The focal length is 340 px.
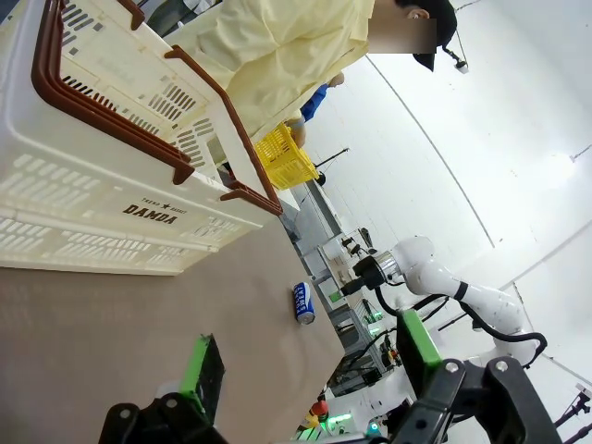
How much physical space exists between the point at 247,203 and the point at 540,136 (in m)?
4.421

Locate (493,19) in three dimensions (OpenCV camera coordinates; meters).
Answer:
(2.876, -2.950, 3.433)

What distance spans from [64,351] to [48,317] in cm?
3.7

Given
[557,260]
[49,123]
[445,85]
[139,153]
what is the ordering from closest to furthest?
[49,123] < [139,153] < [557,260] < [445,85]

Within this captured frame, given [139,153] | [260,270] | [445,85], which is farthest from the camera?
[445,85]

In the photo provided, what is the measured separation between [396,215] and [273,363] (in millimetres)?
3384

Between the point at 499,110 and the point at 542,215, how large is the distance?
139.7cm

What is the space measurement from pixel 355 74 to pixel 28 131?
4579 millimetres

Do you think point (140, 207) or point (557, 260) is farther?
point (557, 260)

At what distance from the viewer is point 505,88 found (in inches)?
134.33

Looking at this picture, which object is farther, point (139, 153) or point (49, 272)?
point (49, 272)

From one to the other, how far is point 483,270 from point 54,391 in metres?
4.076

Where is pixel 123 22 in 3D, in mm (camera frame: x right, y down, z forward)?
(-201, -251, 318)

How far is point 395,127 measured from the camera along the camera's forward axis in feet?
12.782

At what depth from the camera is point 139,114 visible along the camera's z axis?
48.3cm

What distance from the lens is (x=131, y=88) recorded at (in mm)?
429

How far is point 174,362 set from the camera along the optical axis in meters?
0.424

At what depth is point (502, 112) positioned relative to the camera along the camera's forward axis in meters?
3.432

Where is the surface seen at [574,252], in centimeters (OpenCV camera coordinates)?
(351.0, 28.0, 304.7)

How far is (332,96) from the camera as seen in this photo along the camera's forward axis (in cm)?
420.2

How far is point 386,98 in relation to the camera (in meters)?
3.959

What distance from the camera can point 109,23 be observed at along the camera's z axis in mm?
308

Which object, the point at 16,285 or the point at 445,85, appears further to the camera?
the point at 445,85
